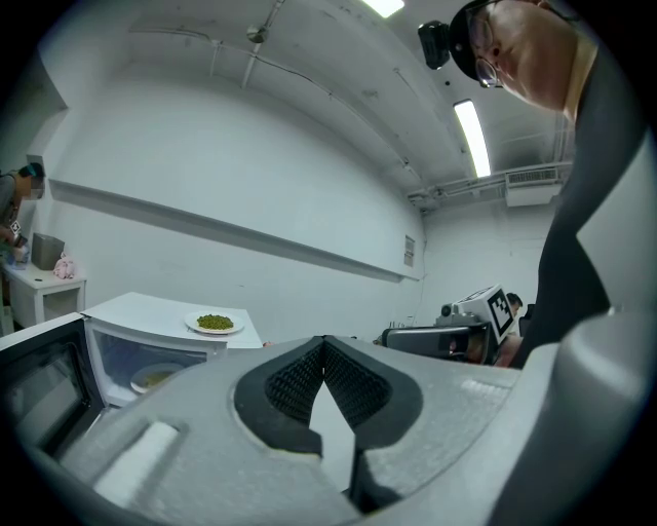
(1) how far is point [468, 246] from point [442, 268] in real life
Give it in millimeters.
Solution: 691 millimeters.
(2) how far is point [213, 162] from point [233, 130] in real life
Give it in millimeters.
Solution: 405 millimeters.
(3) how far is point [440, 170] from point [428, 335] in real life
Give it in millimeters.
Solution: 3261 millimeters.
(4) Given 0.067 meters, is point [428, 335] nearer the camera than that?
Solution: No.
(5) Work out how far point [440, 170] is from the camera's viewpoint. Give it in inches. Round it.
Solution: 85 inches.
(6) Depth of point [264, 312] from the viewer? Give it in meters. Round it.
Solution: 1.42 meters.
